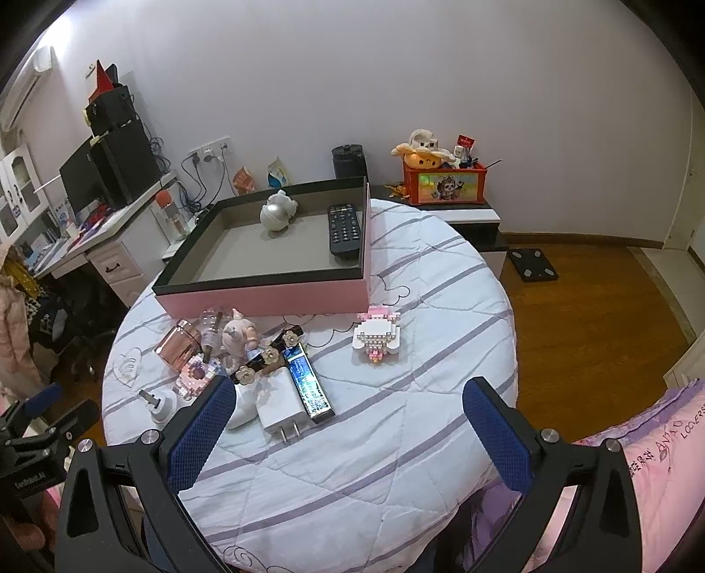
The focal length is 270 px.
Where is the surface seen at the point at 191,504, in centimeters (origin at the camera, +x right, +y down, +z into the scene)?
(-14.1, 18.3, 16.3)

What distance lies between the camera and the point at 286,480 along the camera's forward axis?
0.18 m

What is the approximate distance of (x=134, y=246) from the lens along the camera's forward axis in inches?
34.31

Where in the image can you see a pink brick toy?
[377,335]

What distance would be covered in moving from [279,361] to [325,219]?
268 millimetres

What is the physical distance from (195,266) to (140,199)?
3.017 feet

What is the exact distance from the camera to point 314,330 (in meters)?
0.28

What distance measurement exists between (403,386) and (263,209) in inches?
13.19

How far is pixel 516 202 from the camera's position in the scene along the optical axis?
121.2 centimetres

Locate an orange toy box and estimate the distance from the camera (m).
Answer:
[443, 185], 0.962 m

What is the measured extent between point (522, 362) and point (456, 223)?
614 millimetres

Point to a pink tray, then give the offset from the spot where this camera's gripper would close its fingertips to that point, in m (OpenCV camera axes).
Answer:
(265,295), offset (-0.090, -0.043, 0.155)

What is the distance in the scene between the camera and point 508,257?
132.7 centimetres

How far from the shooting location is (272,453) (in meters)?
0.20

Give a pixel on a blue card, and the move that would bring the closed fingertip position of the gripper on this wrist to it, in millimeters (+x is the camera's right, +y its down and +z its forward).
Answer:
(309, 381), offset (-35, 34, 102)

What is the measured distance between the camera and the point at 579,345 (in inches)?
34.99

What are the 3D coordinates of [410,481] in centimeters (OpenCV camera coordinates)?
(4.7, 13.4, 16.8)

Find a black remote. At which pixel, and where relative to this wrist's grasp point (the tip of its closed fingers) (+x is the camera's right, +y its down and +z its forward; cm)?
(346, 227), offset (-0.3, -14.1, 24.5)

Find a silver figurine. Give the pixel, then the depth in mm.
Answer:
(276, 212), 404 mm

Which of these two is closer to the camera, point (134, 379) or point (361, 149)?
point (134, 379)

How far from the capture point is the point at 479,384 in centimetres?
9.7

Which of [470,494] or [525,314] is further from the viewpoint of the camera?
[525,314]

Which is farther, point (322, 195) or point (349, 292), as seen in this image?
point (322, 195)
